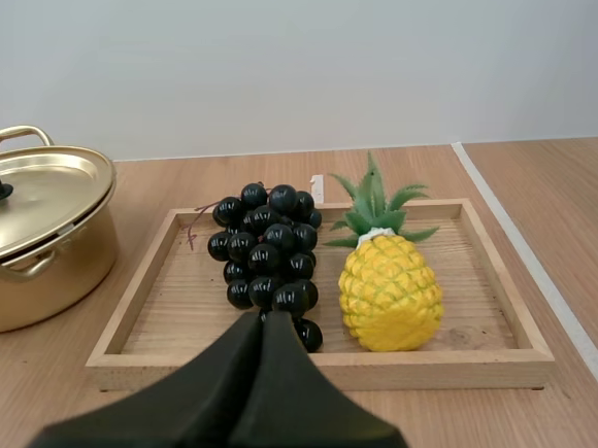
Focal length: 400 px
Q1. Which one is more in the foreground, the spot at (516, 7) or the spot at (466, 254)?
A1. spot at (466, 254)

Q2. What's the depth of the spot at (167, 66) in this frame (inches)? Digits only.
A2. 17.0

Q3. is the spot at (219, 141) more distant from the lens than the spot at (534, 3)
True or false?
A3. True.

